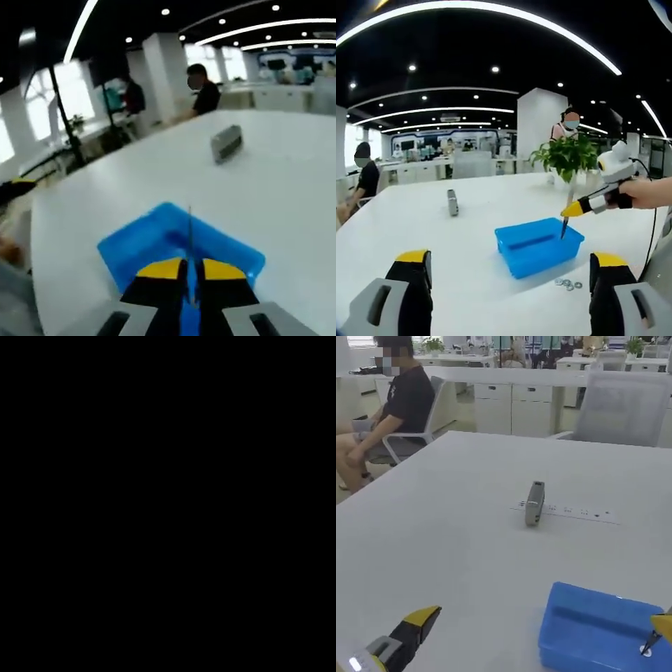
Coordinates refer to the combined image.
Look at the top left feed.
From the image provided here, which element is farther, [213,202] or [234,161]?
[234,161]

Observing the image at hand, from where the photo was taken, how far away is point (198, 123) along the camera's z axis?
931 millimetres

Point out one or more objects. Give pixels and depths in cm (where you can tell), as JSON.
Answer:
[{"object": "tweezers", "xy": [189, 238]}, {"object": "container", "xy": [140, 247], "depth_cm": 24.8}]

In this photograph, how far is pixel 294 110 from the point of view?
1.87 meters

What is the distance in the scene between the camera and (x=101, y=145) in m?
2.55

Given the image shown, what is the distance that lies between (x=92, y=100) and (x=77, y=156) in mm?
3435

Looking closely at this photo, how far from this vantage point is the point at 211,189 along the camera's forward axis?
0.36 metres

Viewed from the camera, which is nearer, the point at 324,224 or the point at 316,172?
the point at 324,224

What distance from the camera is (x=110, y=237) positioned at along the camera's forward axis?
224mm

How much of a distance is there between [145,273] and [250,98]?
358.2cm

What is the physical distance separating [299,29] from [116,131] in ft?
17.53

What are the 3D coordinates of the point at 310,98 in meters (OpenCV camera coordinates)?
(1.967, -0.999, 1.859)

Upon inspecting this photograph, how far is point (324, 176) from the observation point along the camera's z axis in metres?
0.27

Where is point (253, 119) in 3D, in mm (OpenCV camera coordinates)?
(396, -230, 770)

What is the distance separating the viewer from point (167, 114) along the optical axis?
4006 millimetres

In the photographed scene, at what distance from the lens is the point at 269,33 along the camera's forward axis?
3665mm

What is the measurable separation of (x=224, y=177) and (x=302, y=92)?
7.320 ft

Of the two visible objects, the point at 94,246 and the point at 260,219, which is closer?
the point at 260,219
